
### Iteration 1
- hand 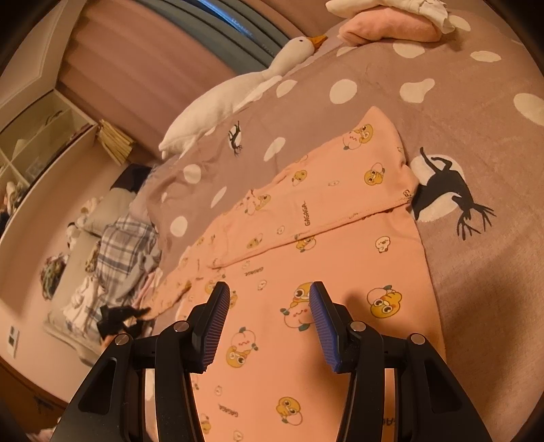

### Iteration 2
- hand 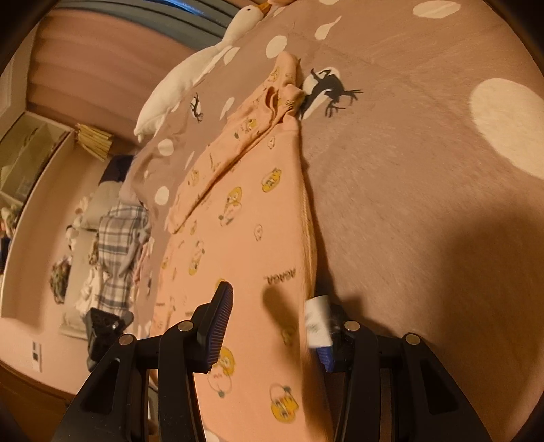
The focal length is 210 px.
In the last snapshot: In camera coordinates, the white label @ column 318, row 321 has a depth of 3.2 in.
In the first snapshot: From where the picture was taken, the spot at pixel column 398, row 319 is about 4.1 in away.
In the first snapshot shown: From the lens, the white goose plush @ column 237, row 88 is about 24.8 in away.
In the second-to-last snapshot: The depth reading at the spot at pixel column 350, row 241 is 6.6 in.
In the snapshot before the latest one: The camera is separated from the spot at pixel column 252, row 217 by 12.2 in.
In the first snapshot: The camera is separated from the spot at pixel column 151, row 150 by 57.9 in.
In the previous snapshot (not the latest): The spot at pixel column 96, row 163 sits 50.4 in from the camera.
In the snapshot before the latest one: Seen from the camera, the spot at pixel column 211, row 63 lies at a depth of 36.6 in.
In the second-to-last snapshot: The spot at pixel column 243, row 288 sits 9.6 in from the camera.
